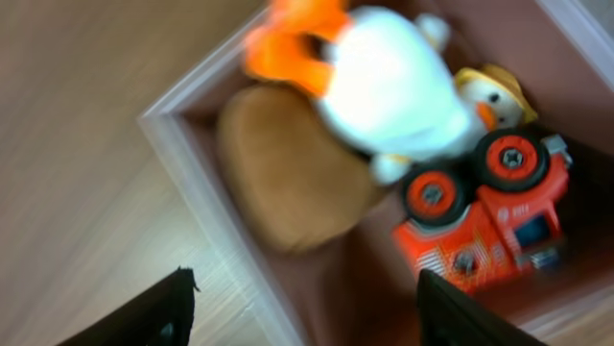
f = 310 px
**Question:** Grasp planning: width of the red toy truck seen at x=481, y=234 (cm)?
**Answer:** I'd say 8.8 centimeters.

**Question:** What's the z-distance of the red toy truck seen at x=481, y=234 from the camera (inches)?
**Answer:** That's 6.3 inches.

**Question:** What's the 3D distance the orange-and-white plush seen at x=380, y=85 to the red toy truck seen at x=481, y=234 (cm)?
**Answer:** Roughly 9.3 centimeters.

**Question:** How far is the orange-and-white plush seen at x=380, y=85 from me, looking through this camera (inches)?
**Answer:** Looks like 6.4 inches.

